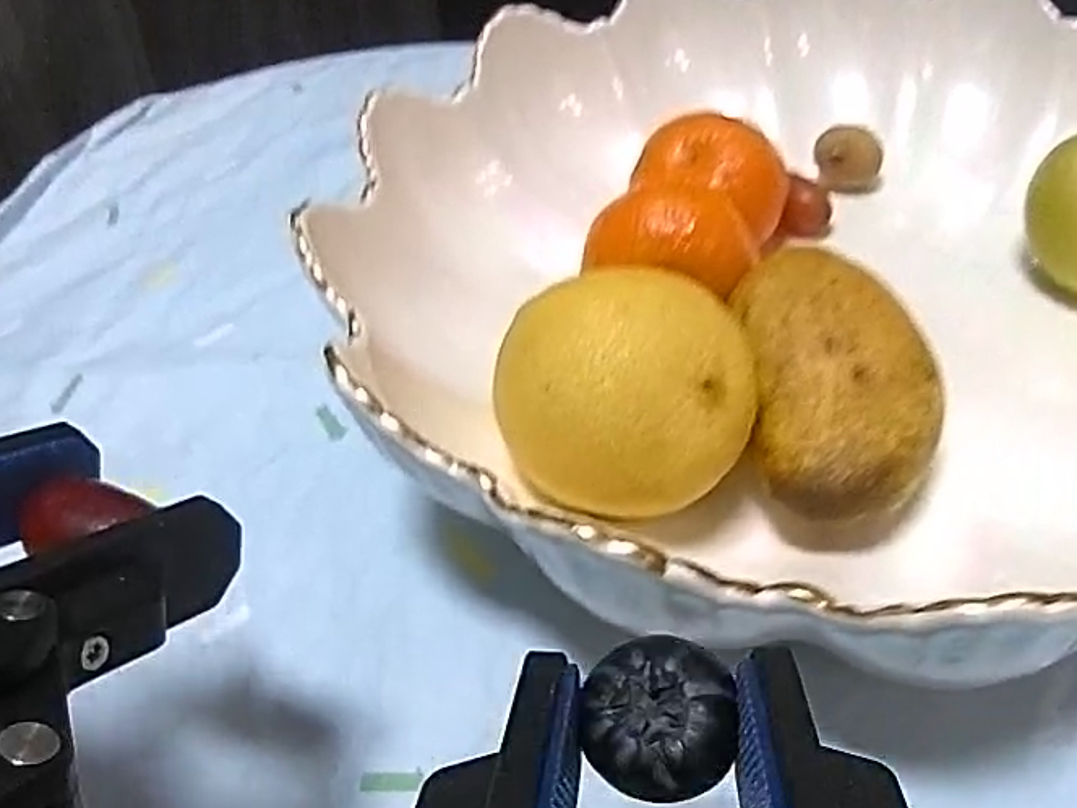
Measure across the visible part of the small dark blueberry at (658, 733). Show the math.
Actual span ≈ 2.1 cm
Edges: (658, 636), (658, 803)
Apparent span = 803 − 636 = 167 px
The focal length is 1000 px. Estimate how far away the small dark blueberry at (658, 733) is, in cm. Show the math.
Depth = focal length × actual span ÷ apparent span = 1000 × 2.1 ÷ 167 = 12.6 cm
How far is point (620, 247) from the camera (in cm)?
24.9
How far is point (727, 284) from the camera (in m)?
0.247
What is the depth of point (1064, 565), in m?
0.205
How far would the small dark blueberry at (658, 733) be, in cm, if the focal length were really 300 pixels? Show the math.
Depth = focal length × actual span ÷ apparent span = 300 × 2.1 ÷ 167 = 3.8 cm
